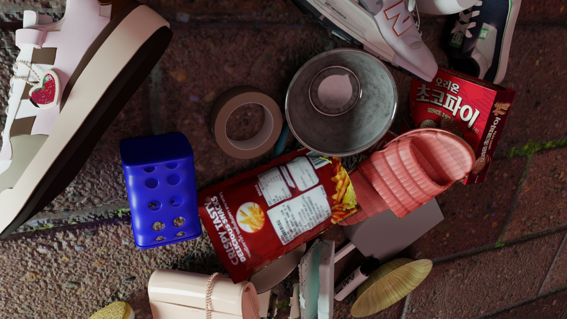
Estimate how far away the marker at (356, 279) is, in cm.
75.0
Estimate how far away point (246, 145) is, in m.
0.527
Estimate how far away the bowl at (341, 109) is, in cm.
54.5
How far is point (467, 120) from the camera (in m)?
0.584
